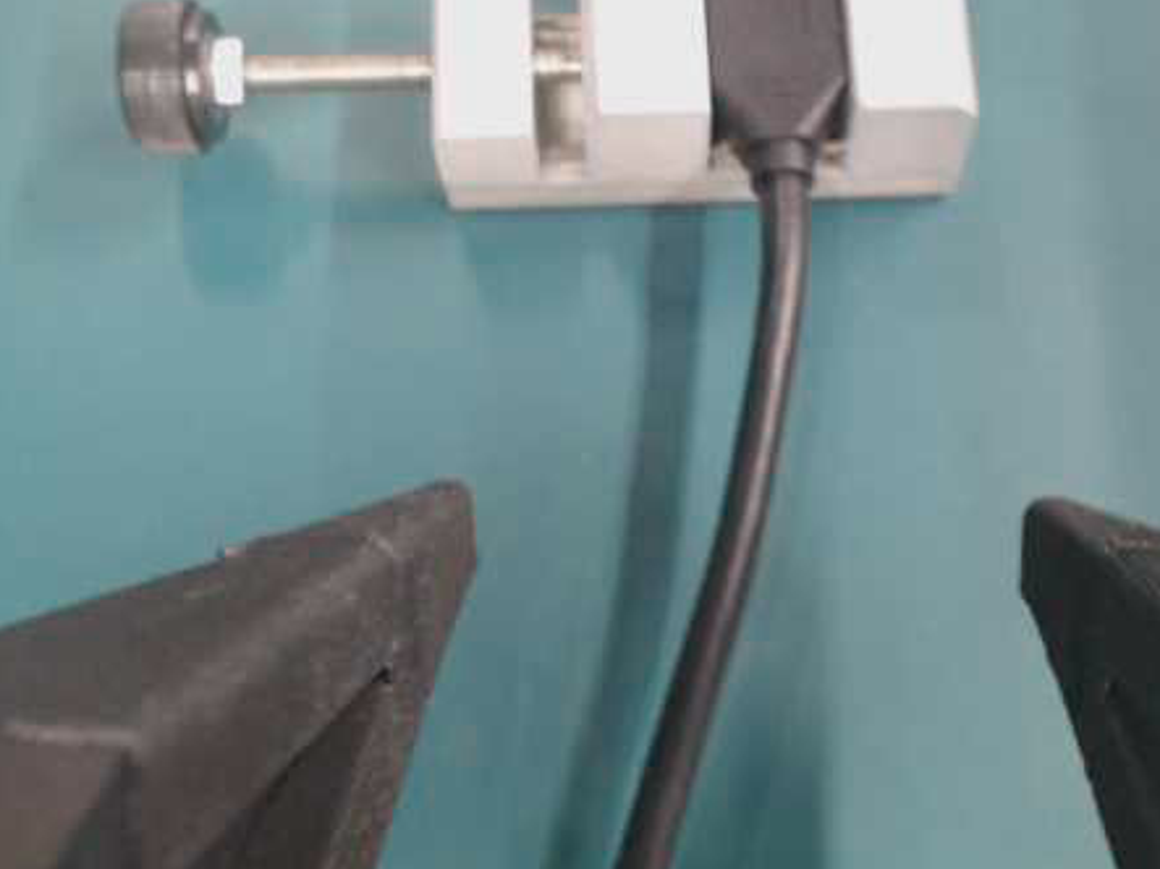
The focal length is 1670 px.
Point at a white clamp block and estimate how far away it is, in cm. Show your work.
Position in the image: (480, 11)
Opposite edges: (432, 80), (532, 75)
Apparent span = √((532 − 432)² + (80 − 75)²) = 100 px
Actual span ≈ 1.2 cm
Distance from the camera = focal length × actual span / apparent span = 1670 × 1.2 / 100 = 20.0 cm
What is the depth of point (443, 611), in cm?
15.8
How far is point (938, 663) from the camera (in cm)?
20.3
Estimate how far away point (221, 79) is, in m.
0.208
